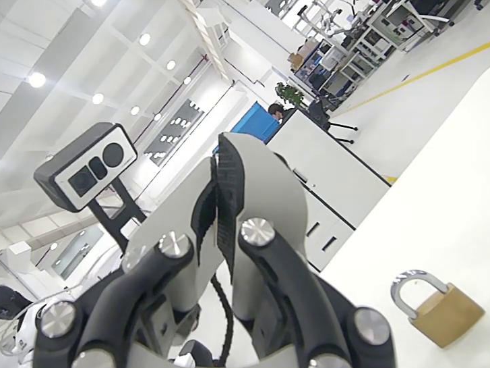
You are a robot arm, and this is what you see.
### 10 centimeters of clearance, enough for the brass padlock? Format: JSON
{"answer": true}

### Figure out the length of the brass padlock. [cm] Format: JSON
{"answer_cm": 6.4}

